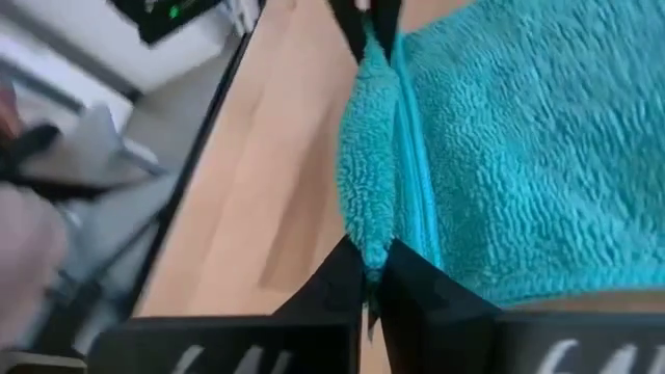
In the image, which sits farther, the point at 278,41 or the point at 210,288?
the point at 278,41

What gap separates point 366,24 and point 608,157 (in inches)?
4.29

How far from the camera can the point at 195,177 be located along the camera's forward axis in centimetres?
24.7

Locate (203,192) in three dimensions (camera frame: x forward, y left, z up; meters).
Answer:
(0.232, 0.092, -0.003)

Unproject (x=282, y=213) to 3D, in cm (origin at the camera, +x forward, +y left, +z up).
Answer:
(18.0, 2.9, -1.3)

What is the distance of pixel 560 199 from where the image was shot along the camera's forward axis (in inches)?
4.55

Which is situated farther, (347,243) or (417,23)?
(417,23)

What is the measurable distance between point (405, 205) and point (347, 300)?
0.257 ft

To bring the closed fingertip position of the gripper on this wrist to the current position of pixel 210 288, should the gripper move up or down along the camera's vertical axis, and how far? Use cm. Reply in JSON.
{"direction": "down", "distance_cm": 3.6}

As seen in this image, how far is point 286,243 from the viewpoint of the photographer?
6.61 inches

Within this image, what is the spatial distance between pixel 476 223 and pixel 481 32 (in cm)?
9.5

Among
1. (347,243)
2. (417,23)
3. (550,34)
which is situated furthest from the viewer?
(417,23)

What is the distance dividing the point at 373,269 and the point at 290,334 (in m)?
0.057

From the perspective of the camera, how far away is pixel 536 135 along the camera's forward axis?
13.0 centimetres

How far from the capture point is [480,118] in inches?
5.62

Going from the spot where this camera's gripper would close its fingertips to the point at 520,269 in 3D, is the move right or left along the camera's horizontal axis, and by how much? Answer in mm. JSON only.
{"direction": "right", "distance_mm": 51}

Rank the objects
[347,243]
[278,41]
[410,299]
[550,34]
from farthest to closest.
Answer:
[278,41] > [550,34] > [347,243] > [410,299]

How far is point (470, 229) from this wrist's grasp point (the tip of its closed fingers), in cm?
4.2

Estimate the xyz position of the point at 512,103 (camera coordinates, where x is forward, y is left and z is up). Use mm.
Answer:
(140, -74, 36)

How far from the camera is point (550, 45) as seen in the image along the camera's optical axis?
0.139 meters

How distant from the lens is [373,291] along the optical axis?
91 mm

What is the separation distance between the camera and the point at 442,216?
5.25 inches

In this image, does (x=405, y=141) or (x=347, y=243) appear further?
(x=405, y=141)

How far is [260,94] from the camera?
25.0 cm

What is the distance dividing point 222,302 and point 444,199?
12.1 centimetres

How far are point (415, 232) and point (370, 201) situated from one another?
0.037 meters

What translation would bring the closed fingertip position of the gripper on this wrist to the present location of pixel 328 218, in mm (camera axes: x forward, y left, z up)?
(52, 14, 4)
